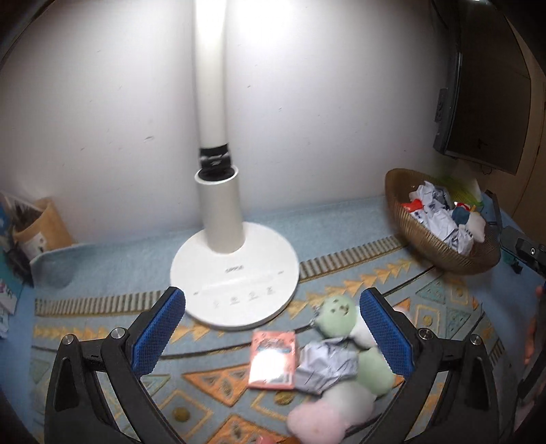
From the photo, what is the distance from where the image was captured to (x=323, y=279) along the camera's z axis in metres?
0.25

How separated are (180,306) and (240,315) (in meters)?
0.10

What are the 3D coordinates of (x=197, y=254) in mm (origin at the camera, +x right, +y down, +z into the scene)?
(-91, 32, 246)

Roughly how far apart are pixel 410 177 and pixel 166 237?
1.466 feet

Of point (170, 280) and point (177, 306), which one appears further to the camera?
point (170, 280)

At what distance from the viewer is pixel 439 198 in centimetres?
30.8

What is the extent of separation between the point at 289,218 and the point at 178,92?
0.774 ft

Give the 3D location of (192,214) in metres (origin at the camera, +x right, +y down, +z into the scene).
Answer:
(-0.112, -0.019, 0.284)

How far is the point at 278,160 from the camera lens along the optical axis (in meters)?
0.27

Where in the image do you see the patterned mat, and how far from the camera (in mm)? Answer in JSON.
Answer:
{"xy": [218, 372], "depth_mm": 161}

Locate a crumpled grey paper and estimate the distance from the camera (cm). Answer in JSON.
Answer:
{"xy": [324, 365], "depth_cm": 14.3}

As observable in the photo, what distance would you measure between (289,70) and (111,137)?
225 mm

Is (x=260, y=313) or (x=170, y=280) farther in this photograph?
(x=170, y=280)

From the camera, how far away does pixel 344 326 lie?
0.591 ft

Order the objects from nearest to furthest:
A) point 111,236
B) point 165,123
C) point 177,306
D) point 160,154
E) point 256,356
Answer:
point 177,306
point 256,356
point 165,123
point 160,154
point 111,236

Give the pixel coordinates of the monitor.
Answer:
(484, 102)

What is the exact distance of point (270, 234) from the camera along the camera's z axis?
10.90 inches

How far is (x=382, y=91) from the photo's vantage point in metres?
0.23

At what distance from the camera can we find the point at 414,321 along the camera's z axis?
0.20 meters

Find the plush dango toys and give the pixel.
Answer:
[341, 386]

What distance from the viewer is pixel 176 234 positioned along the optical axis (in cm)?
28.8
